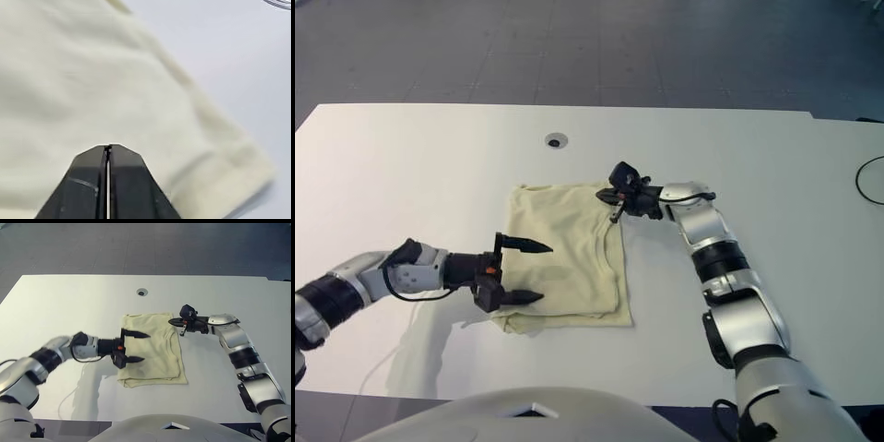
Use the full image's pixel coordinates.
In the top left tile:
**I'd like to know which is nearer the camera: the spot at <182, 79> or the spot at <179, 131>.
A. the spot at <179, 131>
B. the spot at <182, 79>**
A

**quick check: the spot at <93, 155> or the spot at <36, 51> closer to cam?
A. the spot at <36, 51>
B. the spot at <93, 155>**
B

**What is the depth value of the spot at <28, 17>?
A. 40.4 cm
B. 17.2 cm
C. 61.9 cm
D. 26.4 cm**
B

**For this image, determine the depth of the spot at <184, 74>.
A. 32.2 cm
B. 17.9 cm**
B

